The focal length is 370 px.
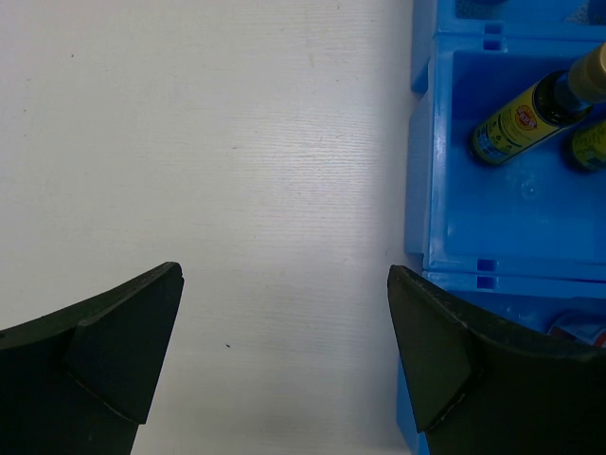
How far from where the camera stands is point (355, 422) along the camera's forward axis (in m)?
0.331

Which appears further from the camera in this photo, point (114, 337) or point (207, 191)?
point (207, 191)

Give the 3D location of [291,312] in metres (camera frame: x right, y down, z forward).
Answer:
(-0.004, 0.074, 0.339)

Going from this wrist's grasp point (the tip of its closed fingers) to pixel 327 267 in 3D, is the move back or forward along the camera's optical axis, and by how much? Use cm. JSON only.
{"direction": "forward", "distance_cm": 19.0}

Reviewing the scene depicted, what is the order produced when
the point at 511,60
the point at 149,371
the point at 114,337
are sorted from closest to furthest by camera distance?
the point at 114,337
the point at 149,371
the point at 511,60

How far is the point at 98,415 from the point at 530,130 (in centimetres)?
29.2

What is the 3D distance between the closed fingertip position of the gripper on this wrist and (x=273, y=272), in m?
0.194

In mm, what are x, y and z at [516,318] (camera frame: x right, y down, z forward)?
(197, 78, 328)

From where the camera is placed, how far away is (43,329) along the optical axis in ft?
0.265

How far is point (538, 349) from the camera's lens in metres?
0.066

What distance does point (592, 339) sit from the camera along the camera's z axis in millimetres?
276

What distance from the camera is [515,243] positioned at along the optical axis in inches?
13.07

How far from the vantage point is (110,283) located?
1.141 ft

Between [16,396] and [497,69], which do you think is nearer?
[16,396]

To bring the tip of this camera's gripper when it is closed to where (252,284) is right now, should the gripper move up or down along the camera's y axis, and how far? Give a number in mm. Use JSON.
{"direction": "down", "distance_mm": 32}

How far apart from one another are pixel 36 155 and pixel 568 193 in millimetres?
502

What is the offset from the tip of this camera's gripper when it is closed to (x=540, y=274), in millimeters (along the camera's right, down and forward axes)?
(154, 10, 75)

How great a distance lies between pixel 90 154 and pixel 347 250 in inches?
10.36

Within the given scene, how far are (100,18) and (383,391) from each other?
1.468 ft

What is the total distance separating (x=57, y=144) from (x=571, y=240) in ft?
1.605

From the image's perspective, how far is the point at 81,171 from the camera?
14.00 inches

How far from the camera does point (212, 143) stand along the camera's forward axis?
35.1 cm

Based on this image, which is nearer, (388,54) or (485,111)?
(485,111)

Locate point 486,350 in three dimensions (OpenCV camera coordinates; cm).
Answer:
(3.7, 2.3, 7.2)

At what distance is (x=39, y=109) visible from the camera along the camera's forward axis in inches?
14.23

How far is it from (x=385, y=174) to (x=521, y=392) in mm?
296

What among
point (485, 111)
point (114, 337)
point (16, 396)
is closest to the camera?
point (16, 396)
